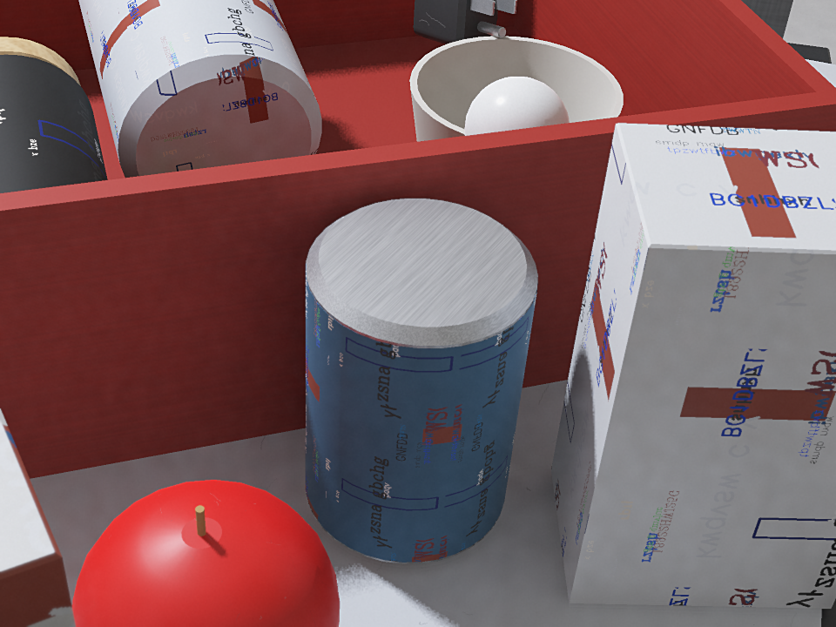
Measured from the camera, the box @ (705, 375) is 0.364 m away.
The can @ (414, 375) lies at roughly 0.379 m from the camera.
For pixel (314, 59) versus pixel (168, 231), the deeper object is pixel (314, 59).
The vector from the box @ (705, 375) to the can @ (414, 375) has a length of 0.086 m.
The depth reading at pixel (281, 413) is 0.481 m.
